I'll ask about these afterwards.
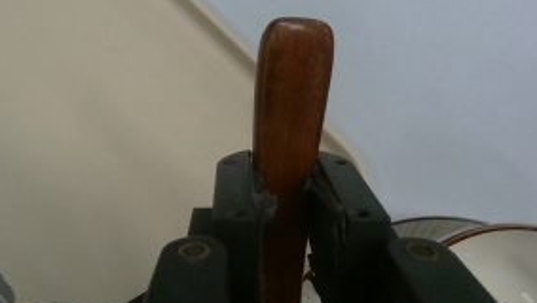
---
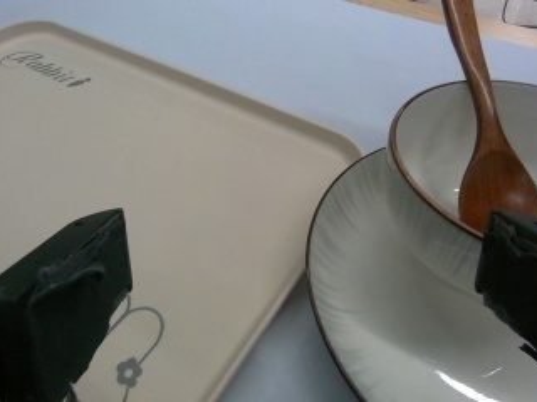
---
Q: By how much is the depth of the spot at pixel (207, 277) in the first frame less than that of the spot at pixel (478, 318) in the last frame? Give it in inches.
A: 4.2
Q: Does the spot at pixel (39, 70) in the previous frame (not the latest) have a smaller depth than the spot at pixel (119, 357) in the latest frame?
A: no
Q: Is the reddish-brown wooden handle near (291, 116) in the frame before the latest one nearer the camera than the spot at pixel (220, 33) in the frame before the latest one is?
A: yes
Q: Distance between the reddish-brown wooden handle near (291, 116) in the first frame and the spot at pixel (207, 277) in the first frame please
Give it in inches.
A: 1.6
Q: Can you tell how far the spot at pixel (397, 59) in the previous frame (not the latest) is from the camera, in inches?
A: 9.7
